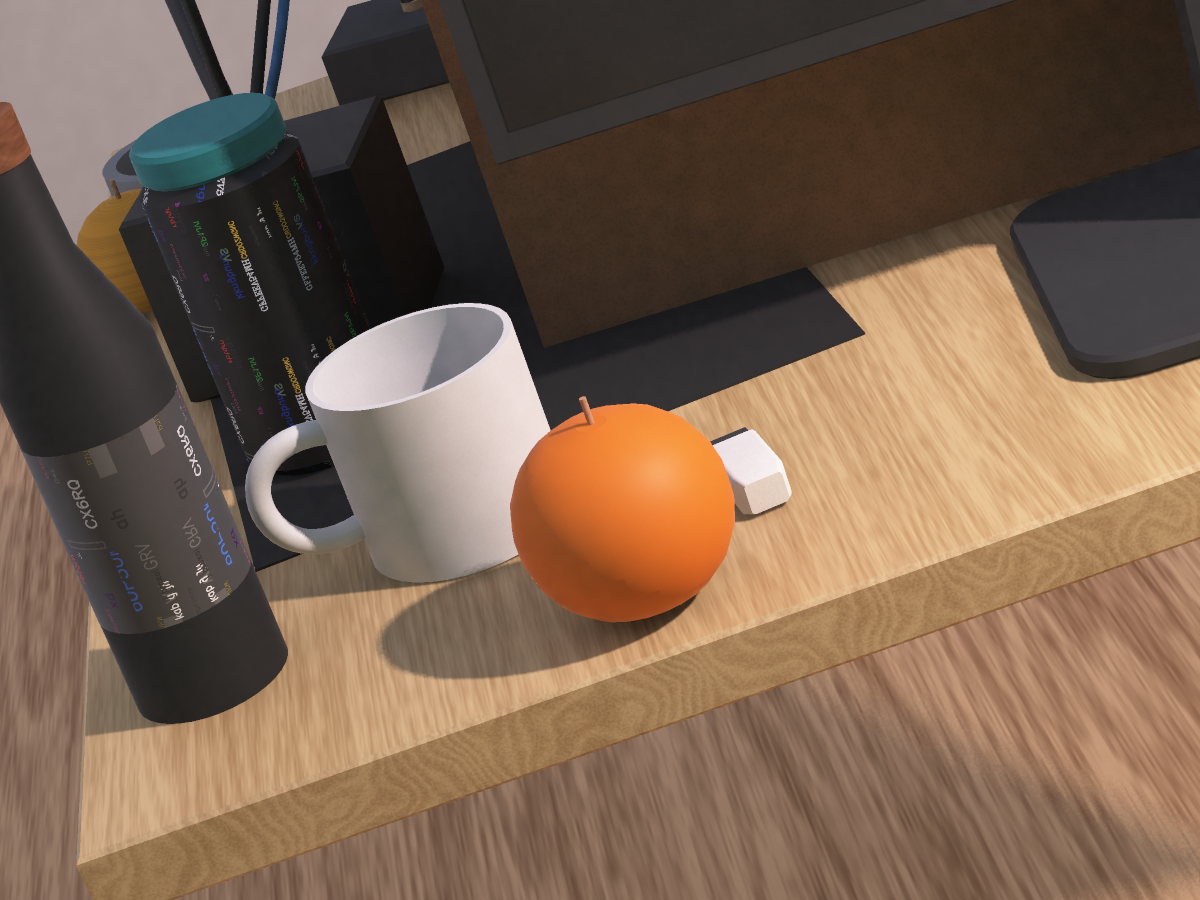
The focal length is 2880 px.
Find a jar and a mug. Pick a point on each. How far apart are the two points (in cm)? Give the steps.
Jar: at (249, 260), depth ≈ 116.7 cm
Mug: at (416, 447), depth ≈ 106.5 cm
Offset across the image ≈ 10.6 cm
Depth offset = 116.7 - 106.5 = 10.2 cm
Straight-line distance = √(offset across the image² + depth offset²) = √(10.6² + 10.2²) = 14.7 cm
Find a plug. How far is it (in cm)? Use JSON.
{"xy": [752, 471], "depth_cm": 105.6}
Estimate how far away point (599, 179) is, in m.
1.22
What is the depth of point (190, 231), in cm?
116.3
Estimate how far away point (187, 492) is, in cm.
102.8
